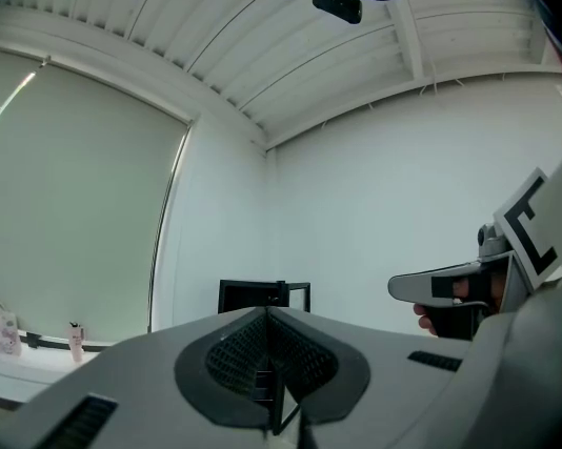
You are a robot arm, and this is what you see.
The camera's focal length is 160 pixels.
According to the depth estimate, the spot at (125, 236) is 0.87 m from the camera.
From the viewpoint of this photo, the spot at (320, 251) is 1.47 m away.
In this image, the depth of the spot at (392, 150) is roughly 1.30 m.
